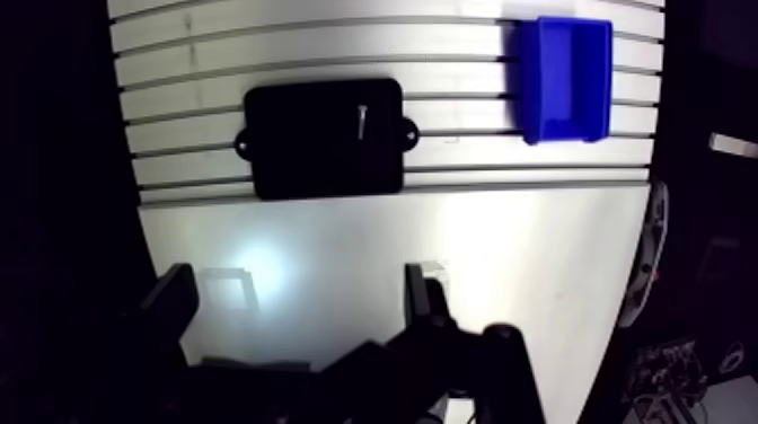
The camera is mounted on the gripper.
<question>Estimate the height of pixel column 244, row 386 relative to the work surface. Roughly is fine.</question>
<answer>487 mm</answer>
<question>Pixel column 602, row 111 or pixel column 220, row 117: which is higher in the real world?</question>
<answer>Pixel column 602, row 111</answer>
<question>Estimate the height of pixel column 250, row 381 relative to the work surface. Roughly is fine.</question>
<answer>485 mm</answer>
